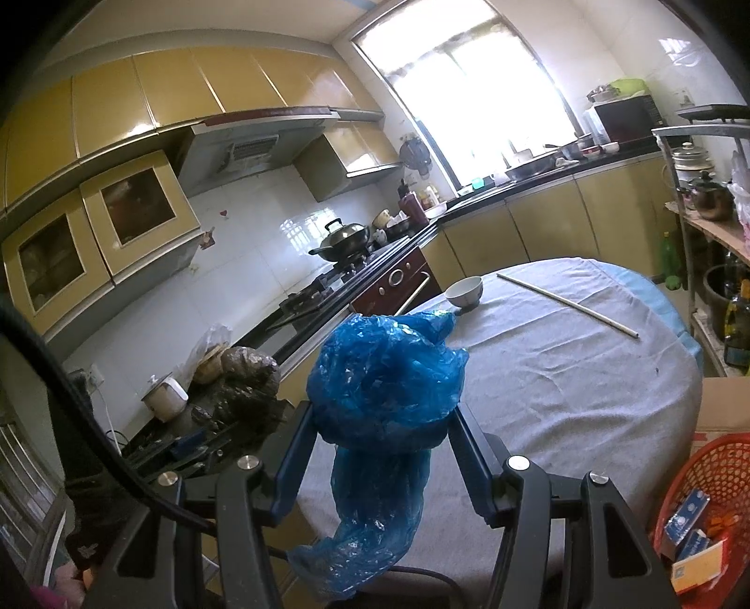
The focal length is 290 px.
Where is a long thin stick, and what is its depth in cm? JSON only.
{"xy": [568, 303], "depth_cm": 50.9}
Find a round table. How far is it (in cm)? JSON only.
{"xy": [586, 375], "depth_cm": 34.3}
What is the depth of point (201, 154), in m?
0.827
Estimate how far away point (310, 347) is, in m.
0.829
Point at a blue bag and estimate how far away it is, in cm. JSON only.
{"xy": [385, 384], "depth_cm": 10.5}
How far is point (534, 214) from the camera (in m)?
1.288
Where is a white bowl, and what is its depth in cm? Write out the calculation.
Location: (464, 292)
Edge pixels: (448, 301), (483, 287)
Size in pixels = sqrt((483 - 448)**2 + (301 - 287)**2) = 38 px
Real size ~ 10.1 cm
Depth = focal length * real size / size in pixels = 290 * 10.1 / 38 = 77.1 cm
